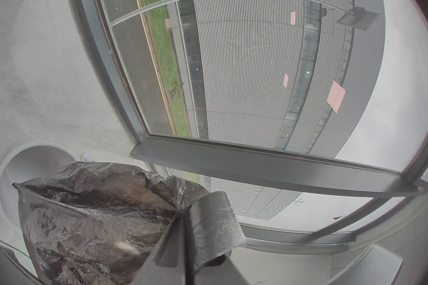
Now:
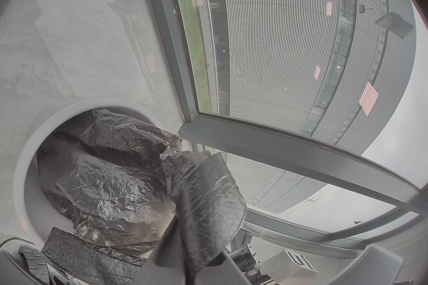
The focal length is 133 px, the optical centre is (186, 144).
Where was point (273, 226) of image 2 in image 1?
[253, 234]
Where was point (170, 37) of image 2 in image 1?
[108, 75]
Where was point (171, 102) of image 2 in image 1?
[119, 128]
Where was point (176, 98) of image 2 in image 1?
[124, 124]
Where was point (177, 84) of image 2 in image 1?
[122, 112]
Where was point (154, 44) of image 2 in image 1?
[95, 82]
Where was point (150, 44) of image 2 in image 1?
[91, 83]
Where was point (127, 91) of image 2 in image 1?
[74, 124]
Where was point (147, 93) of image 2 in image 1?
[93, 124]
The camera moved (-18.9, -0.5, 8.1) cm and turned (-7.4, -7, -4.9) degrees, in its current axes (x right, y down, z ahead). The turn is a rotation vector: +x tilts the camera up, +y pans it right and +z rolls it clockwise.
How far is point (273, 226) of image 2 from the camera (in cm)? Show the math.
In image 1: (253, 234)
Lens distortion: too large to triangulate
Depth ~ 148.1 cm
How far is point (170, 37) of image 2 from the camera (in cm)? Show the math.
In image 1: (108, 75)
Lens distortion: too large to triangulate
Depth ~ 39.0 cm
